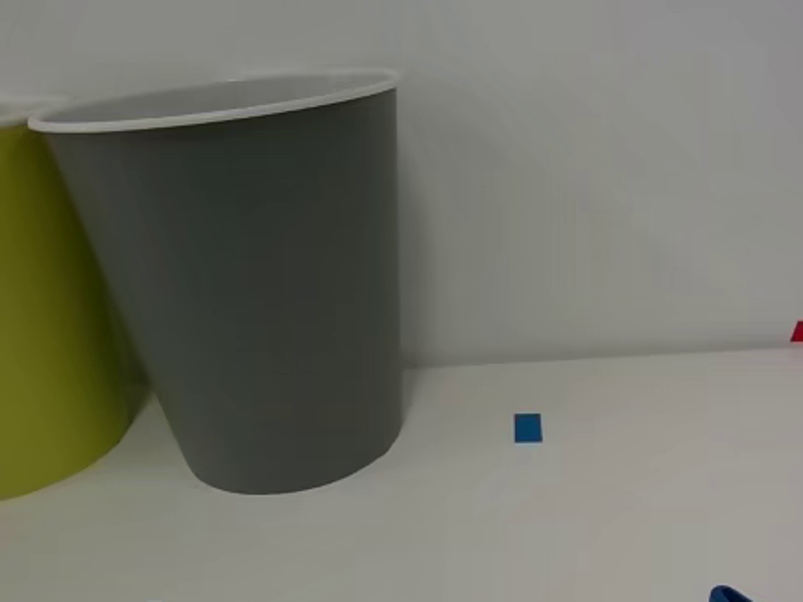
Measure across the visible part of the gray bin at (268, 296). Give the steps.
True span ≈ 28.3 cm
Opposite edges: (211, 84), (229, 491)
Span in the image = sqrt((229 - 211)^2 + (491 - 84)^2) = 407 px
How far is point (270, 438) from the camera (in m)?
0.438
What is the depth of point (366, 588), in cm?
38.3
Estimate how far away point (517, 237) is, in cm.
55.5
